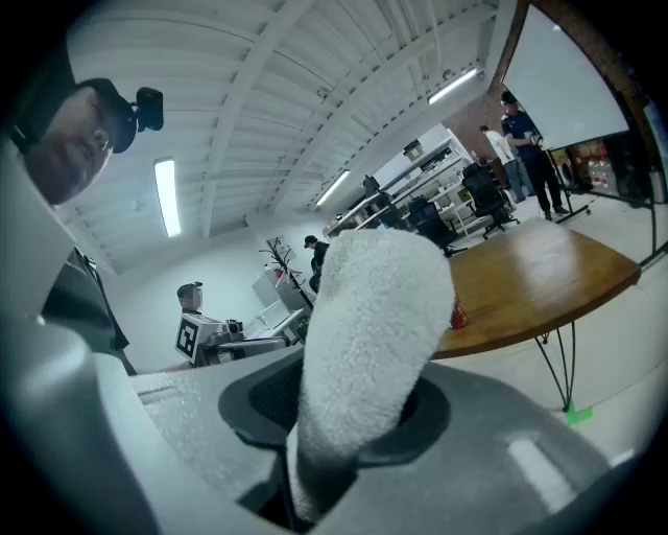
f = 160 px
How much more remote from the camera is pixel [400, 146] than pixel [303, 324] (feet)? 3.2
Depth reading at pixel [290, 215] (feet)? 12.0
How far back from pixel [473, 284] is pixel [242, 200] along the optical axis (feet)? 6.7
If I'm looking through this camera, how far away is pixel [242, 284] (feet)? 7.8
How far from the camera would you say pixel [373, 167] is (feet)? 11.5
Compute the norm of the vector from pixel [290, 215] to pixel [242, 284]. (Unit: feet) 6.7
